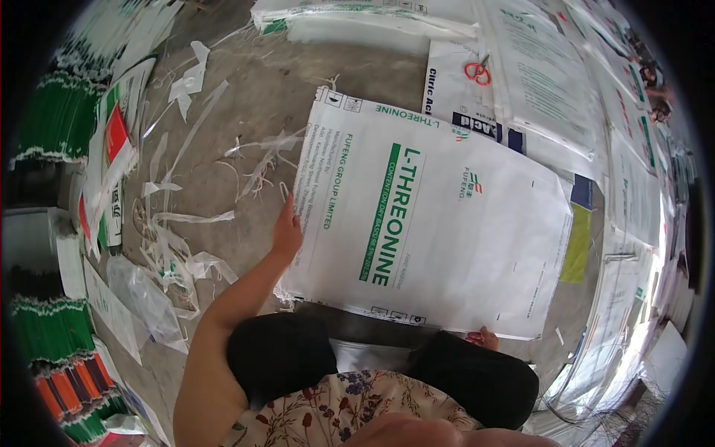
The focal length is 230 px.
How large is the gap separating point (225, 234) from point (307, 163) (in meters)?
0.346

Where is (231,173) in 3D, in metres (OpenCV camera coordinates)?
(-0.373, -0.190, 0.619)

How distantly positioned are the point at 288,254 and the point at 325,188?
19.2 cm

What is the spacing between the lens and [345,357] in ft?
2.074

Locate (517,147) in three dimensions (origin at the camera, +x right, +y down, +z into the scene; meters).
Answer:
(0.502, -0.268, 0.528)

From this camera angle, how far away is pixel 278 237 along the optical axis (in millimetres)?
492

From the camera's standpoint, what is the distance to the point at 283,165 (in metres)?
0.606

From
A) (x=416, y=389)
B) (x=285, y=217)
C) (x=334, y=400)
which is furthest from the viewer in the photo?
(x=285, y=217)

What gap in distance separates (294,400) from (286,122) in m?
0.681

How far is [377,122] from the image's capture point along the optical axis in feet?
1.786

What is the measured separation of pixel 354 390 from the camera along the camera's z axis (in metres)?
0.237

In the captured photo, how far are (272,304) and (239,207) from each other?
0.305 metres

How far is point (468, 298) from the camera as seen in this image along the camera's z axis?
1.888ft

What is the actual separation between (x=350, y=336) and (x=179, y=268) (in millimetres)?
644

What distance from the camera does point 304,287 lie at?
598mm

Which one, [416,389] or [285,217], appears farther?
[285,217]

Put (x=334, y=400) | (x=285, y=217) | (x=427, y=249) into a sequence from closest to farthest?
(x=334, y=400), (x=285, y=217), (x=427, y=249)

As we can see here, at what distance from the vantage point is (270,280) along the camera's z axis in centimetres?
44.4

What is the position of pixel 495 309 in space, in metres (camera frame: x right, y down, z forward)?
(0.429, 0.223, 0.568)

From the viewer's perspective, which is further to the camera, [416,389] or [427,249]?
[427,249]

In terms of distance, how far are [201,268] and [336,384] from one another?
2.099 ft

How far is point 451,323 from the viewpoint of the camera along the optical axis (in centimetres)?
58.5

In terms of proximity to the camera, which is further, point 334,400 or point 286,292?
point 286,292
